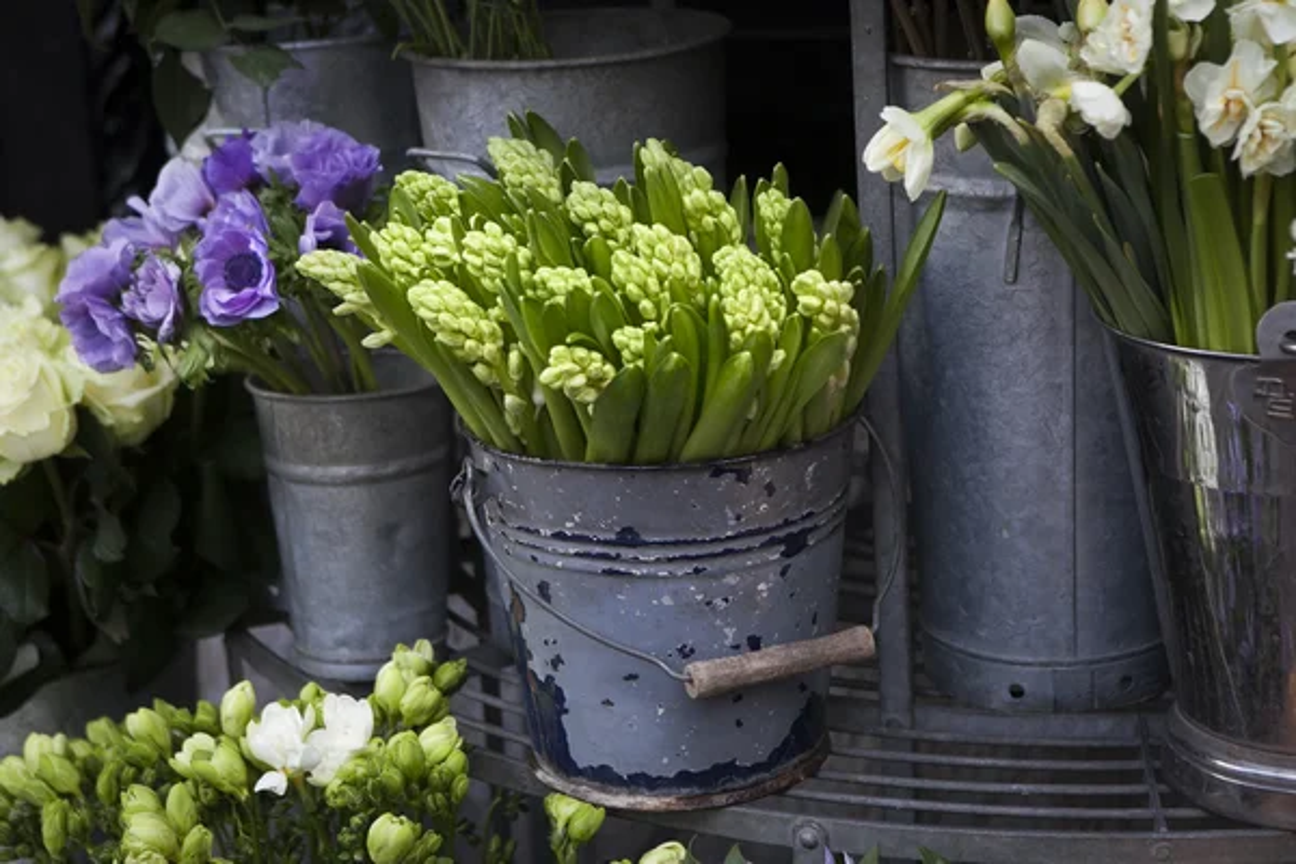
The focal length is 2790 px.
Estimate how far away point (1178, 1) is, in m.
1.44
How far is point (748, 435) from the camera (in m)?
1.59
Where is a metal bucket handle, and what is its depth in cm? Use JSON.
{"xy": [726, 666], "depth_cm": 160.4}
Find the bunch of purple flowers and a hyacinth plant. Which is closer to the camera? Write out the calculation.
Bunch of purple flowers: at (232, 264), depth ≈ 173.0 cm
Hyacinth plant: at (627, 305), depth ≈ 156.6 cm
Depths: 156.6 < 173.0
Closer to the camera: hyacinth plant
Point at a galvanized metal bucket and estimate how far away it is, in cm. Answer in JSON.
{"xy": [1016, 461], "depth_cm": 170.6}
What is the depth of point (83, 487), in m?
1.97
